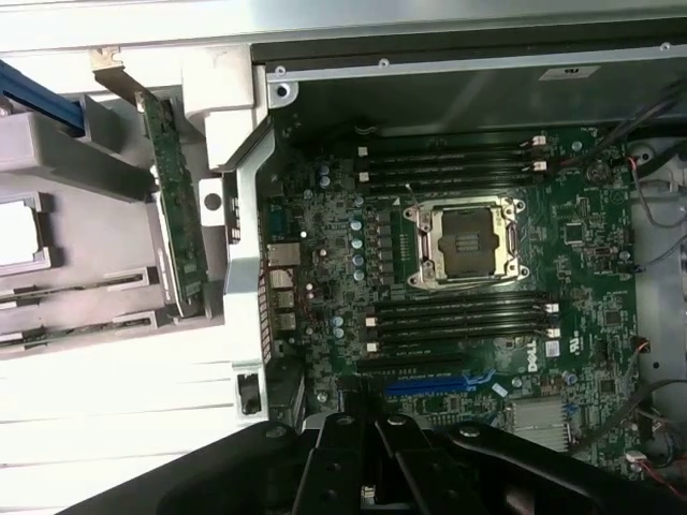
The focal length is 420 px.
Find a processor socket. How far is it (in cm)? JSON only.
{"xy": [466, 235], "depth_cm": 35.3}
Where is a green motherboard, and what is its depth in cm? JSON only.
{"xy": [447, 268], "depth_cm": 35.3}
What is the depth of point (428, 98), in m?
0.28
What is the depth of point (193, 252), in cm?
32.4
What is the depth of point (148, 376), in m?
0.37
